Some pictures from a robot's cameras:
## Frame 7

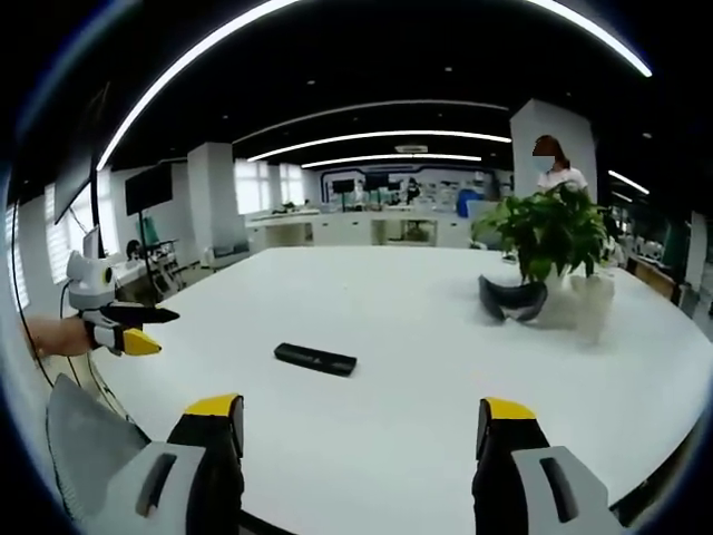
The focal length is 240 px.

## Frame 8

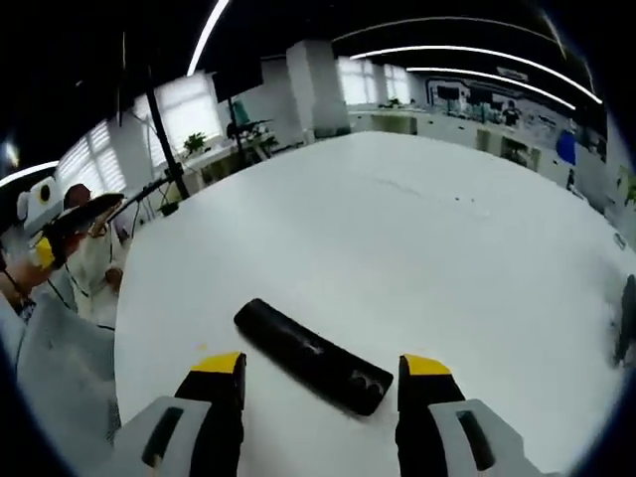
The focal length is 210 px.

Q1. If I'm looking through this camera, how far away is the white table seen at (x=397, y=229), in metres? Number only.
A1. 0.29

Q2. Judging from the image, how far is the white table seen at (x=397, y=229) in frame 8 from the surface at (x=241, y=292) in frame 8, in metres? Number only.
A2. 0.23

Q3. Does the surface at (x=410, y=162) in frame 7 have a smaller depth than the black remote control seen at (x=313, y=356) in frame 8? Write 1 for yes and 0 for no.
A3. 0

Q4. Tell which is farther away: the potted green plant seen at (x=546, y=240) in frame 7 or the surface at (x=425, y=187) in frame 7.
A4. surface at (x=425, y=187) in frame 7

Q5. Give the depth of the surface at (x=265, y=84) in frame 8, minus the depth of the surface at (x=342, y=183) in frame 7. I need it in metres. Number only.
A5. -1.69

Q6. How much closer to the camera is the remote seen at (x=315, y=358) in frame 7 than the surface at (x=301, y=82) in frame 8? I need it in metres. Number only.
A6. 1.78

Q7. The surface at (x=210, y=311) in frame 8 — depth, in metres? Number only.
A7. 0.23

